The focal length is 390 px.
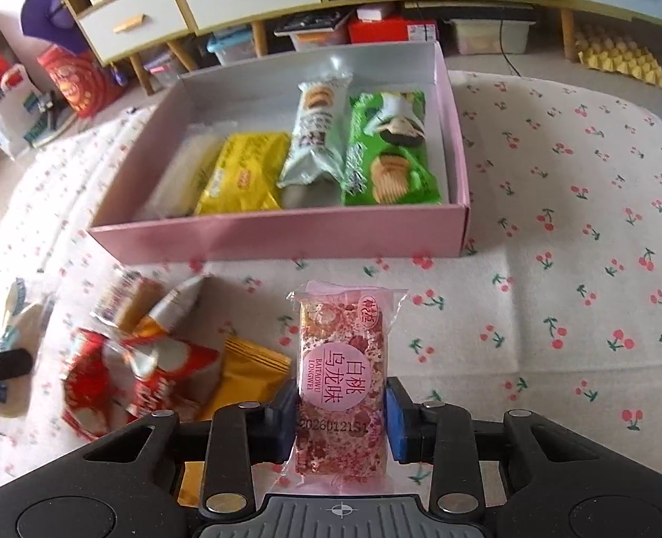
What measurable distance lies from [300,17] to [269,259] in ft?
3.205

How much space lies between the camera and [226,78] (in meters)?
0.347

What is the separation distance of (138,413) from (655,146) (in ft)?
1.421

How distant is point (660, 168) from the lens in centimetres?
23.2

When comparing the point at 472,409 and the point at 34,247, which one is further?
the point at 34,247

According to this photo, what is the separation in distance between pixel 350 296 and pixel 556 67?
107.5 cm

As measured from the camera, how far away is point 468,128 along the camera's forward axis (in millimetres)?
289

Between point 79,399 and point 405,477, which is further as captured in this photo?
point 79,399

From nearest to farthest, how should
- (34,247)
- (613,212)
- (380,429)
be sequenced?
(380,429) → (613,212) → (34,247)

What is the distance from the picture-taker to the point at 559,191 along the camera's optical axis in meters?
0.240

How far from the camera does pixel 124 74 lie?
1.153 meters

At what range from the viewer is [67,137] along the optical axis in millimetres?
1251

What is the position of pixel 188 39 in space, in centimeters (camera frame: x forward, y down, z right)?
(101.8, -71.4, -44.4)

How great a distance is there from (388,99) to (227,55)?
1028 mm

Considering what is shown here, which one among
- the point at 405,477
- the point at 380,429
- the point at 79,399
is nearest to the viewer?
the point at 380,429

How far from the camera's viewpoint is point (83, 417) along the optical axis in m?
0.197

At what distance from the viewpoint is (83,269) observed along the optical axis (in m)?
0.295

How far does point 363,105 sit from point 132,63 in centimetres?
122.2

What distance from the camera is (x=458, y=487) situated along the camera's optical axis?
0.189 ft

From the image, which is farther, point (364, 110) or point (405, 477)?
point (364, 110)

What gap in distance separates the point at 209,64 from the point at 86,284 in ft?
3.657

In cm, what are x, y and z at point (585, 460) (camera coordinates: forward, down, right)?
(5.7, 3.6, 4.8)

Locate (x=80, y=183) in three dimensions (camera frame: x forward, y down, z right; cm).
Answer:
(37.6, -10.0, -28.4)
